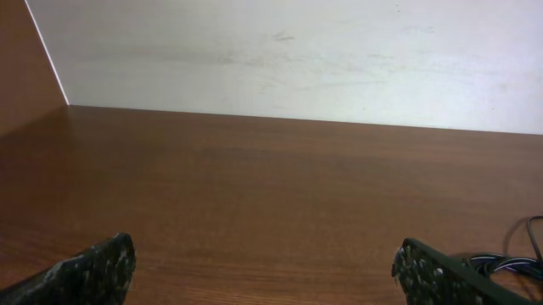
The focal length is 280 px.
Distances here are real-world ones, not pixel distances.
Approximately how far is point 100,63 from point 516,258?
2.573 ft

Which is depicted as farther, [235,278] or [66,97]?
[66,97]

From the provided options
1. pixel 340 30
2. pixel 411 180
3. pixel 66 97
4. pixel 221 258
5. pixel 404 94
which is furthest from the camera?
pixel 66 97

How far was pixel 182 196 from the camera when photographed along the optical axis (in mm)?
381

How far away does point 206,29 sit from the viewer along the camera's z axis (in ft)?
1.81

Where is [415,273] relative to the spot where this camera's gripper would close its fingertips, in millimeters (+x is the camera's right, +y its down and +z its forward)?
(47, 5, -8)

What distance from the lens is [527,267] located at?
0.943ft

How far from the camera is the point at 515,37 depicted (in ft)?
1.65

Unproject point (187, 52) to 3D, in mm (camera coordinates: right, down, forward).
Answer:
(-180, -212, 579)

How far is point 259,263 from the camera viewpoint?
0.29 m

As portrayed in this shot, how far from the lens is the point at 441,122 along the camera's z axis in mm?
597

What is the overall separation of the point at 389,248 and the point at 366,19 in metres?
0.41

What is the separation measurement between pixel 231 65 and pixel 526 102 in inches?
24.11

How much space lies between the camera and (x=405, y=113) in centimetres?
59.6

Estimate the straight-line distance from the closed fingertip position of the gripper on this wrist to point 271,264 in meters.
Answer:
0.21

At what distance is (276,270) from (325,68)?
423 mm

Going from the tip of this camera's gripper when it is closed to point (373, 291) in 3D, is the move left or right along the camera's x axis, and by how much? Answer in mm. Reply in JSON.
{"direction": "right", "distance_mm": 99}

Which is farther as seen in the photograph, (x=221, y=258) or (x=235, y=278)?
(x=221, y=258)

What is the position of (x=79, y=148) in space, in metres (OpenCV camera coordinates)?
(-0.343, -0.008, 0.485)

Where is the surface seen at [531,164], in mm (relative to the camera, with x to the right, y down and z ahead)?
(456, 21, 480)

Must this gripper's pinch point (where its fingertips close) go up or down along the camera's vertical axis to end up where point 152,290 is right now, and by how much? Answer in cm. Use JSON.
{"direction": "down", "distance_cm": 9.7}

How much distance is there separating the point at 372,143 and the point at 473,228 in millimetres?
229

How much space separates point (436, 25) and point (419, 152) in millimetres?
239

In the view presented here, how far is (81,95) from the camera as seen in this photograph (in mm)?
653

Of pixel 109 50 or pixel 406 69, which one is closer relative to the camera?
pixel 406 69

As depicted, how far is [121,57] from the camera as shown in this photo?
598 mm

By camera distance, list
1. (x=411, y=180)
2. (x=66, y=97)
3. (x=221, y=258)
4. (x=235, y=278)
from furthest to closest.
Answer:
1. (x=66, y=97)
2. (x=411, y=180)
3. (x=221, y=258)
4. (x=235, y=278)
